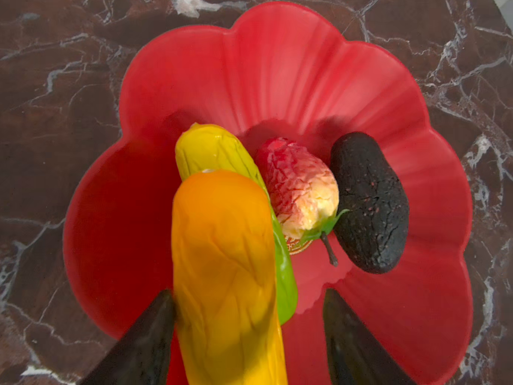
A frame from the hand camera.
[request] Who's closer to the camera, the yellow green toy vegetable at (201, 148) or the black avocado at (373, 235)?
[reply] yellow green toy vegetable
